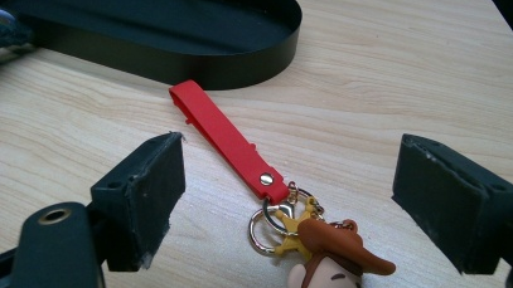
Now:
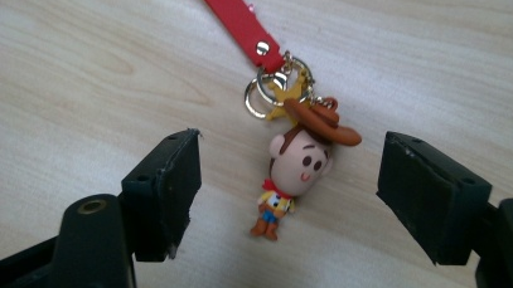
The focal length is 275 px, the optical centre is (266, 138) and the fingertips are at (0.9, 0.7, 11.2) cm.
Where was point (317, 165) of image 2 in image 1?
out of view
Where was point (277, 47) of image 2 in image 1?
[281, 178]
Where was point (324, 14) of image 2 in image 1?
[319, 154]
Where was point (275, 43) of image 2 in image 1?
[278, 175]
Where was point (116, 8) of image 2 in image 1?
[120, 146]
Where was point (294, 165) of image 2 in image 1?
out of view
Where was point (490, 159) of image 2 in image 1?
out of view
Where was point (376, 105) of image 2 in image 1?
[390, 234]
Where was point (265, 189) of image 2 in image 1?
out of view
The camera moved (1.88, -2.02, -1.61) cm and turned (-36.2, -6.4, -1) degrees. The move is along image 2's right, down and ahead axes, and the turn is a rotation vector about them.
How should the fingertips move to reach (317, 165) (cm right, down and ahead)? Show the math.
Same point in image 1: out of view, so can't triangulate
Depth ≈ 12.7 cm
Right of the camera = (x − centre x) × depth ÷ focal length = (317 − 266) × 12.7 ÷ 275 = 2.4 cm
Down from the camera = (y − centre y) × depth ÷ focal length = (165 − 138) × 12.7 ÷ 275 = 1.2 cm
Offset = (right, down, depth) − fingertips = (2.4, 1.2, 12.7) − (0.9, 0.7, 11.2) = (1.5, 0.5, 1.5) cm
Would the fingertips close on that exact spot? maybe
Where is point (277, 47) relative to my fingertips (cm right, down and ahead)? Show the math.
Same point in image 1: (281, 178)
Lens distortion: small
Corrected for the turn = (281, 178) rotated by (36.2, 6.4, 1) degrees = (318, -8)
Shift in y = -8 − 47 = -55 px
Pixels from centre = -8 − 138 = -146 px
Depth = (focal length × move down − pixels from centre × move ahead) ÷ shift = (275 × (-2.02) − (-146) × (-1.61)) ÷ (-55) = (-555.5 − 235.06) ÷ (-55) = -790.56 ÷ (-55) = 14.4 cm
Right of the camera = (x − centre x) × depth ÷ focal length = (277 − 266) × 14.4 ÷ 275 = 0.6 cm
Down from the camera = (y − centre y) × depth ÷ focal length = (47 − 138) × 14.4 ÷ 275 = -4.8 cm
Offset = (right, down, depth) − fingertips = (0.6, -4.8, 14.4) − (0.9, 0.7, 11.2) = (-0.3, -5.5, 3.2) cm
Would the fingertips close on that exact spot? no
